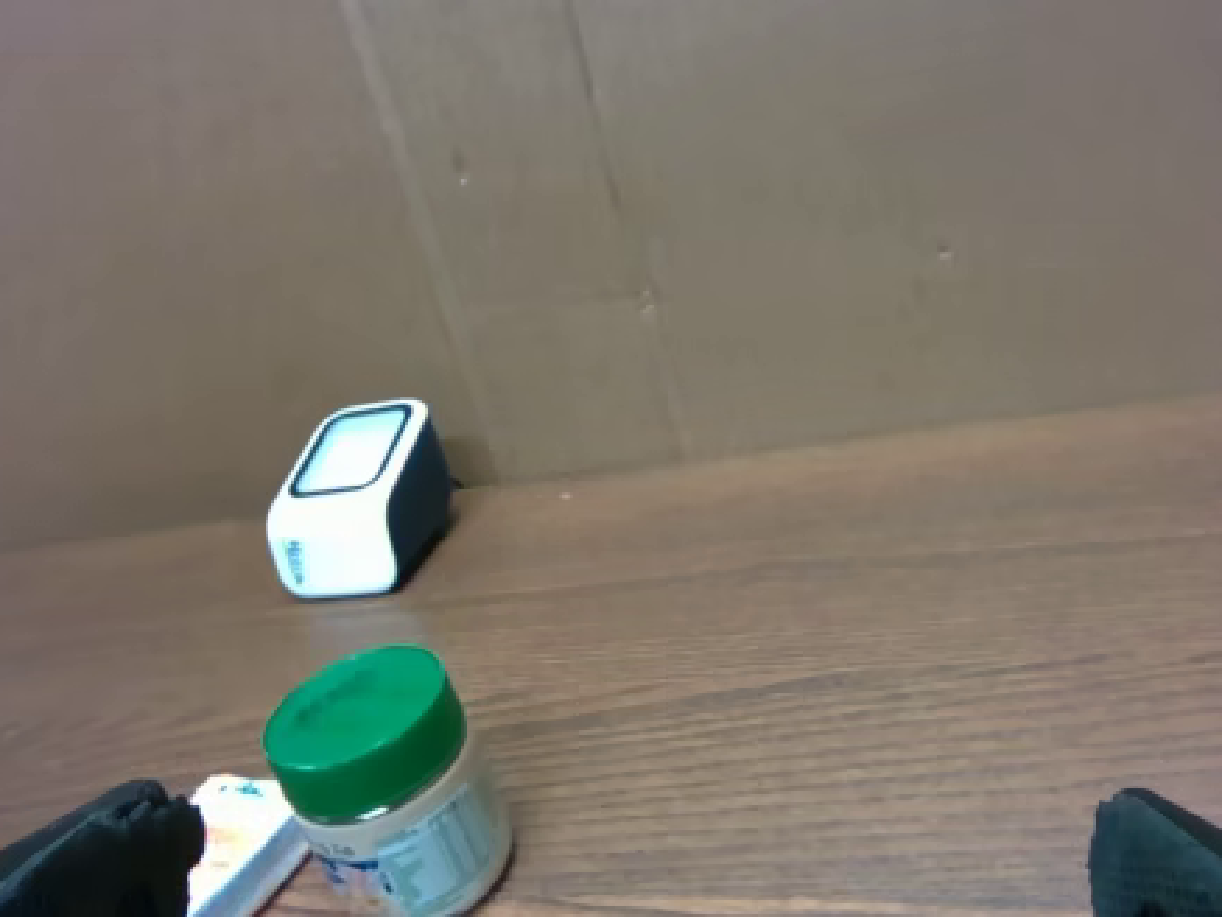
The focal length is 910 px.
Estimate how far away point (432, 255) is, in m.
0.631
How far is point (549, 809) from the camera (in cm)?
36.9
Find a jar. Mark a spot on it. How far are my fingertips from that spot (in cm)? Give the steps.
Where the fingertips would meet: at (658, 832), depth ≈ 9.5 cm
Jar: at (373, 753), depth ≈ 29.1 cm
Forward = object depth − fingertip depth = 29.1 − 9.5 = 19.6 cm
Right of the fingertips ≈ -9.2 cm
Down from the fingertips ≈ 4.7 cm
Distance = √(forward² + right² + down²) = √(19.6² + (-9.2)² + 4.7²) = 22.2 cm
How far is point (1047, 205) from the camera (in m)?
0.535
